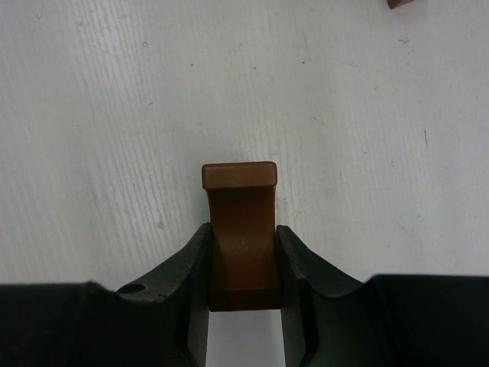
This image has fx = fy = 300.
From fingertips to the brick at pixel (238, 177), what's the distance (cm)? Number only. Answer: 3.7
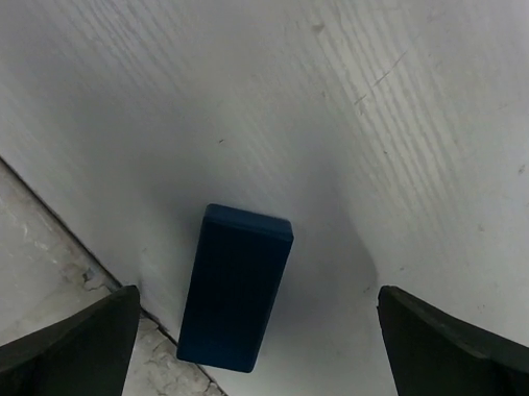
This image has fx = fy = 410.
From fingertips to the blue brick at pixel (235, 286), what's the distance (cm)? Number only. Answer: 1.6
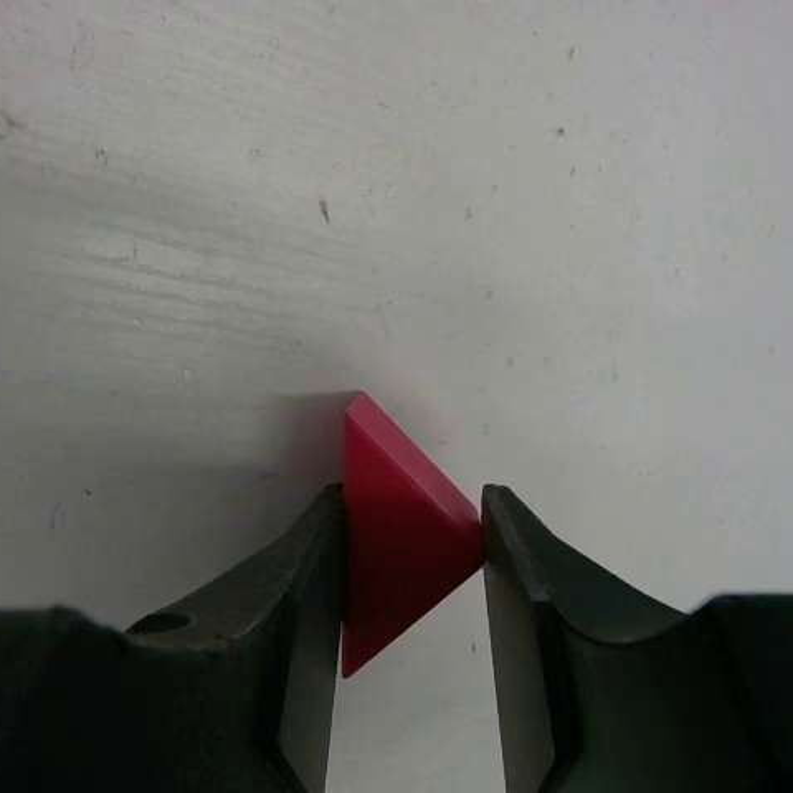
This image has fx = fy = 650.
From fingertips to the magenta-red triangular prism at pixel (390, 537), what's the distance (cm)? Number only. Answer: 1.9
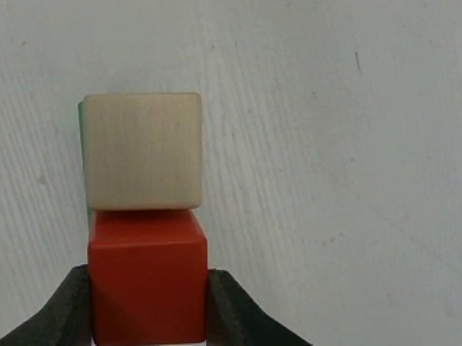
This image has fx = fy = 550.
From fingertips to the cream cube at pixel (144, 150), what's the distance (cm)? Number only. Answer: 3.3
